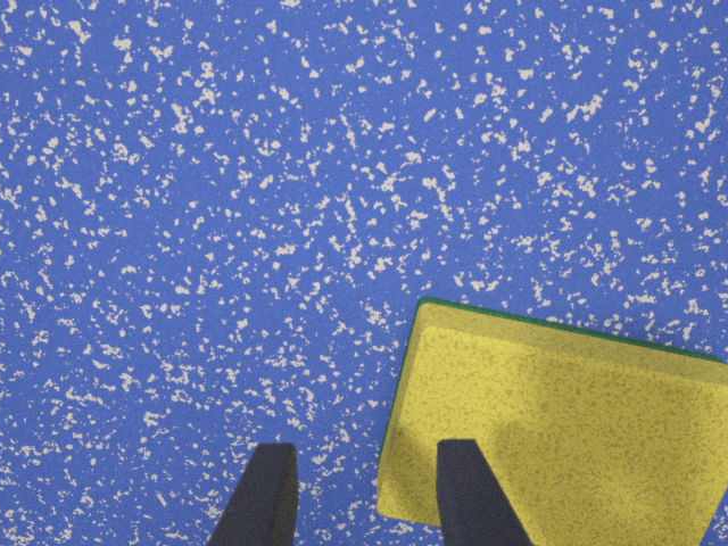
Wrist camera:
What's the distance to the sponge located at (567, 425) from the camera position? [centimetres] 17.2
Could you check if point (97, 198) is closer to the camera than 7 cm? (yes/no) no
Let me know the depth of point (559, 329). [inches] 7.4
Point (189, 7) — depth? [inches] 6.6
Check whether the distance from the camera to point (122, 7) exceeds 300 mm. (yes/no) no
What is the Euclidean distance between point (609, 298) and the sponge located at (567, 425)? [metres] 0.047
